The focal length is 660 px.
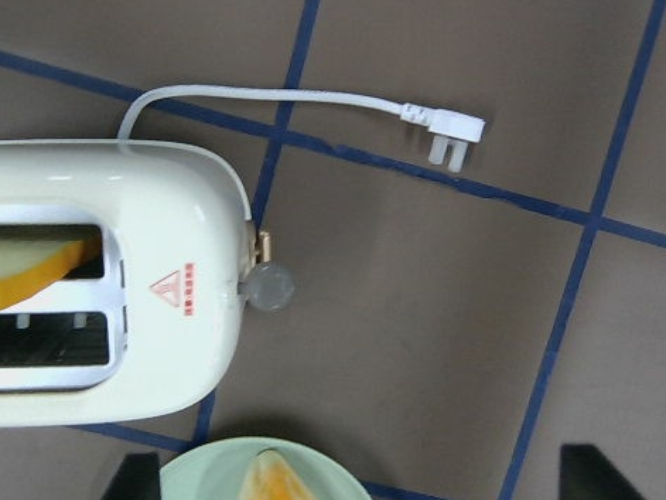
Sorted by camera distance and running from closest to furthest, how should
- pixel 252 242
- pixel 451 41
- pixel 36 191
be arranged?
pixel 36 191
pixel 252 242
pixel 451 41

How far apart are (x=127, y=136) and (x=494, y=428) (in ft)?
1.117

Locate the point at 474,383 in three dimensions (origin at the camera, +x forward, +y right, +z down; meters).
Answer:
(0.497, 0.105, 0.099)

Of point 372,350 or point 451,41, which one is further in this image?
point 372,350

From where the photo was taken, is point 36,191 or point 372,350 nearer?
point 36,191

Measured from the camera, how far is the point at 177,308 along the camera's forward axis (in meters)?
0.302

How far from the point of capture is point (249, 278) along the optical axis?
322mm

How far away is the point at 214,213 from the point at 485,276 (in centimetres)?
24.4

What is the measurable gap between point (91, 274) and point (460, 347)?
0.933ft

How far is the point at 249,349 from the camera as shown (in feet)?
1.562

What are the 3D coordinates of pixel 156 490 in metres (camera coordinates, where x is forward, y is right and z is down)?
(0.142, -0.038, 0.052)

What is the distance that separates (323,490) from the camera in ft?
1.604

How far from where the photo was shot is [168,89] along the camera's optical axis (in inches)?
17.01

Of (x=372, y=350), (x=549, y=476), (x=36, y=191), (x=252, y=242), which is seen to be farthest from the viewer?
(x=549, y=476)

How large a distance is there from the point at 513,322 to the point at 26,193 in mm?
348

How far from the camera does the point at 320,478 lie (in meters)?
0.485

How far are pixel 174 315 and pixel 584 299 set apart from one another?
1.057ft

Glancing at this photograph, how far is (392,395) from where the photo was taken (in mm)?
493

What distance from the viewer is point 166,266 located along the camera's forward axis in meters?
0.299

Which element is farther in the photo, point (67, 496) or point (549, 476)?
point (549, 476)

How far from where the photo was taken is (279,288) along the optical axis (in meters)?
0.321

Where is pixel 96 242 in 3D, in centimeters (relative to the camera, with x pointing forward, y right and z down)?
(30.8, -11.2, -0.3)
